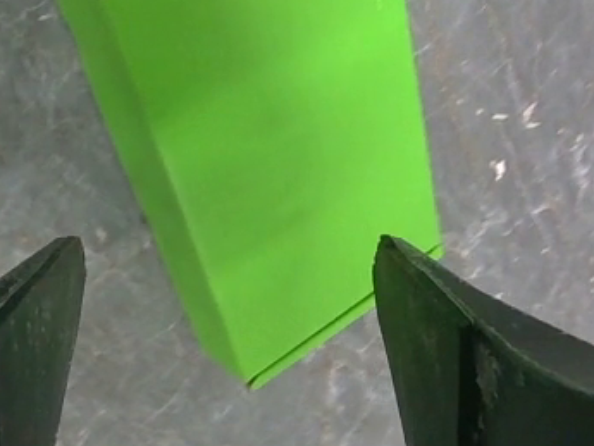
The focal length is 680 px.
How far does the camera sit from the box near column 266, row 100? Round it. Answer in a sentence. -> In this image, the depth of the box near column 266, row 100 is roughly 6 inches.
